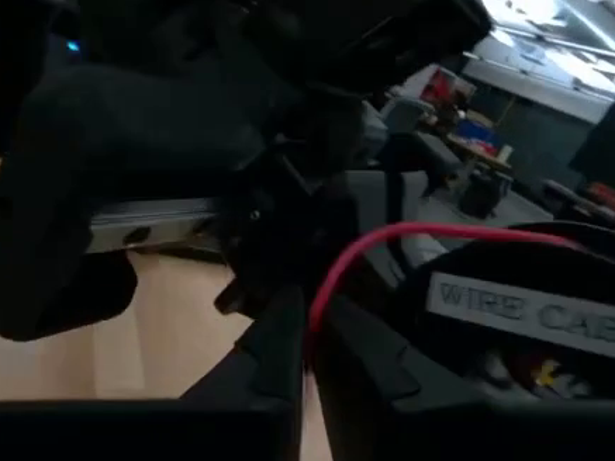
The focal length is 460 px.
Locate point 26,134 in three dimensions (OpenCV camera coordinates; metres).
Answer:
(-0.050, -0.017, 0.076)

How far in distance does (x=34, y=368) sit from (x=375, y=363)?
38.9 cm

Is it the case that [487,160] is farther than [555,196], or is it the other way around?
[487,160]

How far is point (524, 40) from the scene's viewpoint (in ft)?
17.972

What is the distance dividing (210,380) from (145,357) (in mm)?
410

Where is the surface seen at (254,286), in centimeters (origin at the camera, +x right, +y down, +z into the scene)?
(-1.6, 1.6, 13.2)

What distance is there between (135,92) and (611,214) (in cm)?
282.3

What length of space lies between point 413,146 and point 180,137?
13.1 cm

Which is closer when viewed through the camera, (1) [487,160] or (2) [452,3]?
(2) [452,3]

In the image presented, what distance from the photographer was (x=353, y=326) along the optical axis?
0.082 metres

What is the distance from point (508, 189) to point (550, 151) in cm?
62.7

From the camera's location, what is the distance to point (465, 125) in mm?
5880

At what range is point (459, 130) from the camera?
19.419 ft

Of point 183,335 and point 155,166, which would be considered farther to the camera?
point 183,335

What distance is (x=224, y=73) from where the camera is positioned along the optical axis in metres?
0.135

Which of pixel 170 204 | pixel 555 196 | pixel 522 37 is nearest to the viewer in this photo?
pixel 170 204

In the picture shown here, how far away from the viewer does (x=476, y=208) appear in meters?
5.979

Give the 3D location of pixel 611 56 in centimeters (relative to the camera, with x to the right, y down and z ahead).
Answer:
(314.5, -181.4, 503.4)

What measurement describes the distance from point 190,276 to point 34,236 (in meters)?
0.523

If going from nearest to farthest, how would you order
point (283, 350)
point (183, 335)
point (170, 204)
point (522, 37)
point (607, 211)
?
point (283, 350) < point (170, 204) < point (183, 335) < point (607, 211) < point (522, 37)

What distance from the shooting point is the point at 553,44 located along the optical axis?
5349mm

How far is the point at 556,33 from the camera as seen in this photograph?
526.8 centimetres

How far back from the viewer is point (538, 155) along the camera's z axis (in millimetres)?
5436
